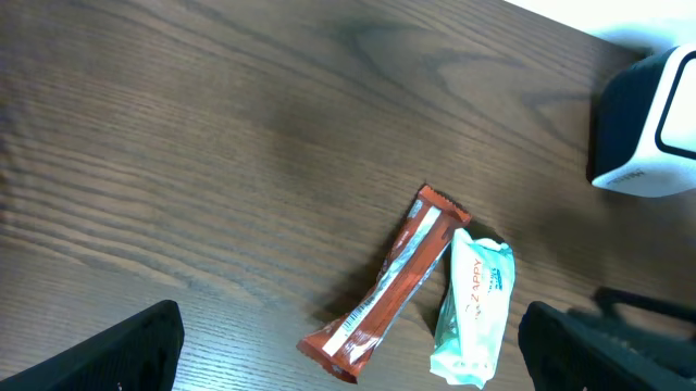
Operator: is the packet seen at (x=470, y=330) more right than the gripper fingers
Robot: yes
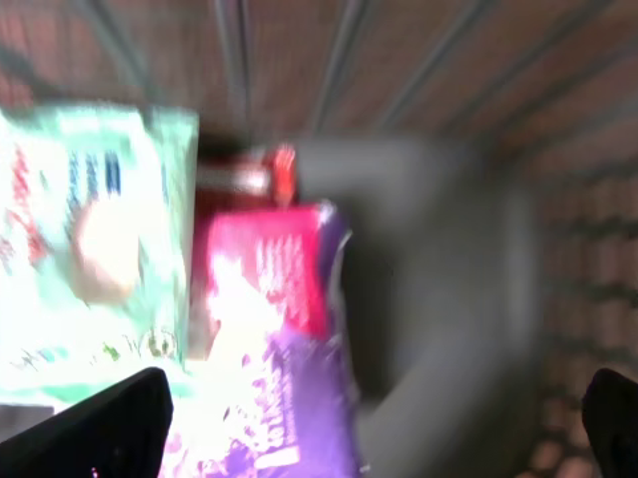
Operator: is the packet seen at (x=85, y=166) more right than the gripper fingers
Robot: no
